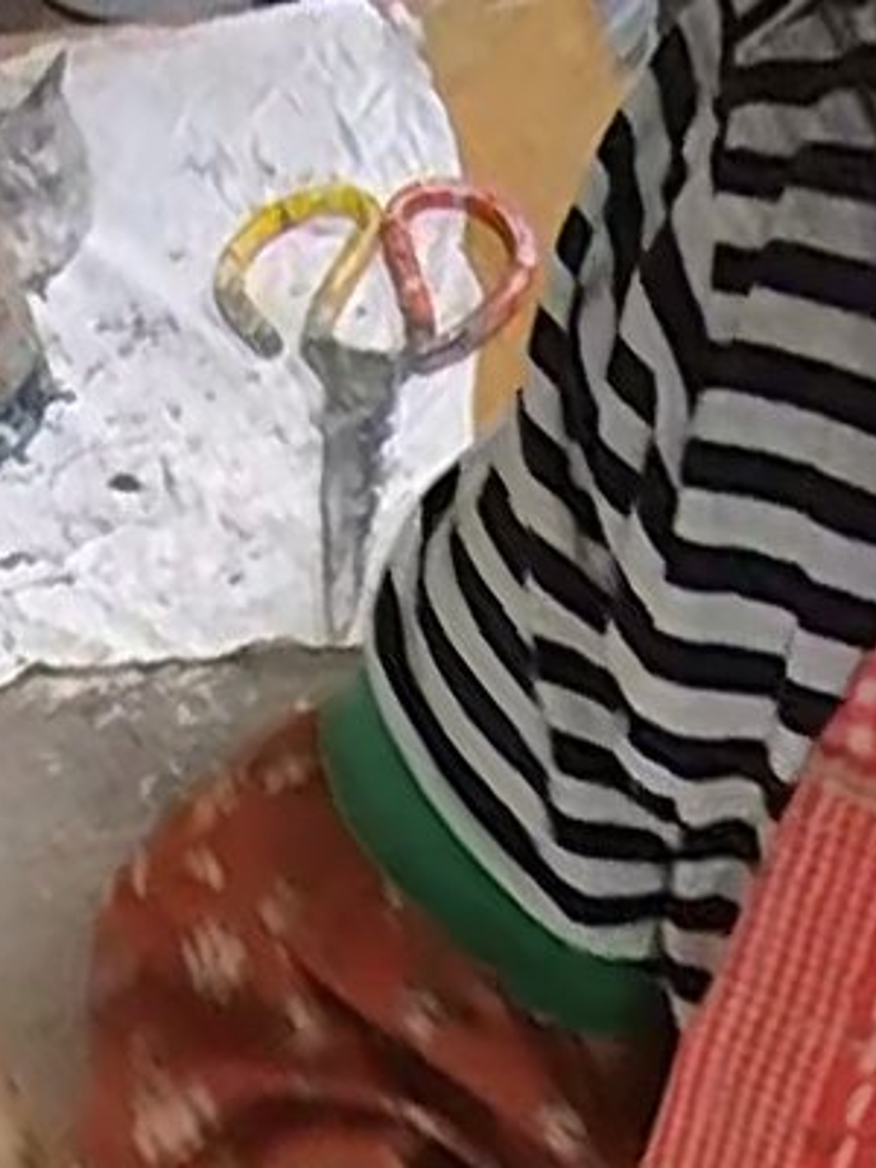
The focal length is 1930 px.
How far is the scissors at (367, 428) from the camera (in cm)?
67.6
